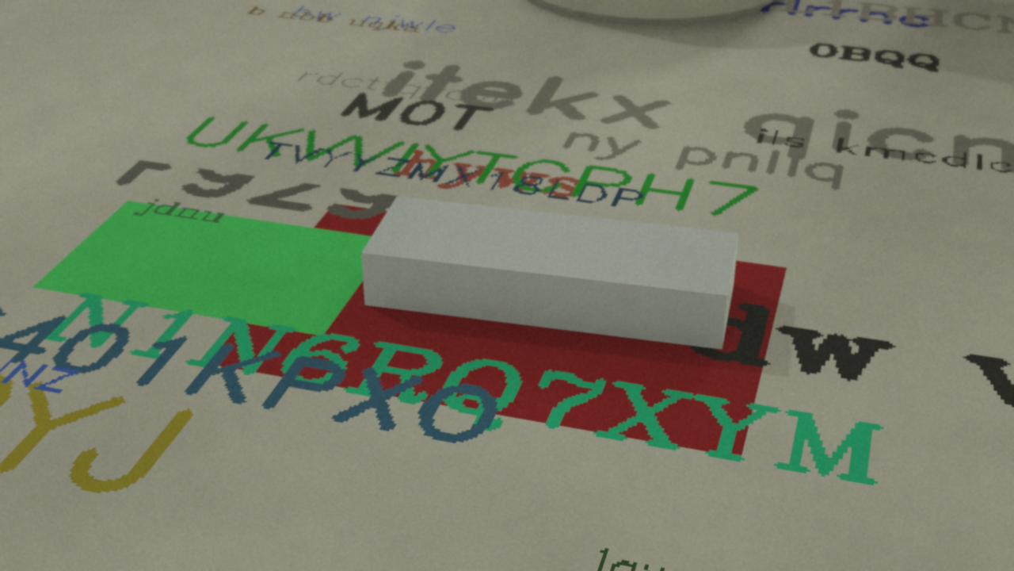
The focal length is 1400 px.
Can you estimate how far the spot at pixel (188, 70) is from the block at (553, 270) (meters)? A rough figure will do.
0.19 m
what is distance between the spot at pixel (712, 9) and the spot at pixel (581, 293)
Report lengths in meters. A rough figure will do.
0.20 m
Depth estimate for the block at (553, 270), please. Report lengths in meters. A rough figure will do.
0.33 m
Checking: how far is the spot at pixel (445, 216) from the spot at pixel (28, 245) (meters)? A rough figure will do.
0.11 m
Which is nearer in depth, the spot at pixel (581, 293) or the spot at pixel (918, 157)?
the spot at pixel (581, 293)
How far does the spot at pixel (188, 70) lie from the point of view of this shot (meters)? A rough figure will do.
0.47 m
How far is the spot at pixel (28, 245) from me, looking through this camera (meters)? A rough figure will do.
0.37 m
